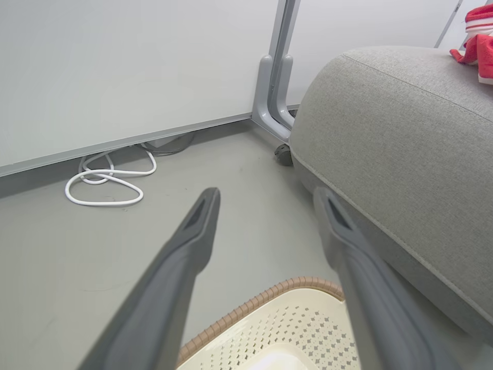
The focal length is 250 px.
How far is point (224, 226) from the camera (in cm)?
51.4
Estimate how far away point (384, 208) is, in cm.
41.0
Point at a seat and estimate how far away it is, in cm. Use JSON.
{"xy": [462, 168], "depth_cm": 31.3}
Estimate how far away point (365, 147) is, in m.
0.408
